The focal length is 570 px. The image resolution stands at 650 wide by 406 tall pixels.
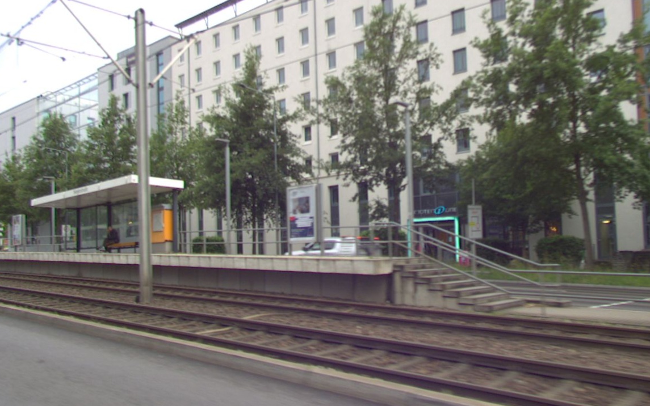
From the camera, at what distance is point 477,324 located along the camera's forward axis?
10.6 metres

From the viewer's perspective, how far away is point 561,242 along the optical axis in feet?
95.6

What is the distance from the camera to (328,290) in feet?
50.4

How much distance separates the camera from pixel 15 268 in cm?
3215

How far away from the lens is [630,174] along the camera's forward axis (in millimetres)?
22561

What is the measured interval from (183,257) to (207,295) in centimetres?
287

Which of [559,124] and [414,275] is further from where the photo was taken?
[559,124]

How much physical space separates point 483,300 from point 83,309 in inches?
370

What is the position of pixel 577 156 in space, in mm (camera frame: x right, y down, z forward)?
(10726, -1939, 23907)

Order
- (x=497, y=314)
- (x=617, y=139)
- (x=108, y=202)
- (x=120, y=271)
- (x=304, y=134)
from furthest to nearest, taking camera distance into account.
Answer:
(x=304, y=134) > (x=108, y=202) > (x=120, y=271) > (x=617, y=139) > (x=497, y=314)

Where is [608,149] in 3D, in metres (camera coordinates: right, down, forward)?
(10.30, -1.89, 20.41)

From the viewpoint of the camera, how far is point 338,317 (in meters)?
11.2

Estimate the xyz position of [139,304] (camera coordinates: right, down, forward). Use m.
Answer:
(-4.65, 2.49, 14.21)

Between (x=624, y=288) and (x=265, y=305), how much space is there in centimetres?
1453

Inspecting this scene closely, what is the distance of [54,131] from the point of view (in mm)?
63316

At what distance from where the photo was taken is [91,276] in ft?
83.2

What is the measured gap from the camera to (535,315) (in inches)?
452

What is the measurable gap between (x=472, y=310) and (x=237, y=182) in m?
26.2

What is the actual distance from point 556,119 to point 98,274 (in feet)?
66.0

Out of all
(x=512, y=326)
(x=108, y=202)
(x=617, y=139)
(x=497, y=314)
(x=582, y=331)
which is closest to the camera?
(x=582, y=331)

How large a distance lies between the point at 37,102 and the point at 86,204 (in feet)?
204

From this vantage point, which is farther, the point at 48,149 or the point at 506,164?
the point at 48,149

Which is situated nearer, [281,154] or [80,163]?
[281,154]
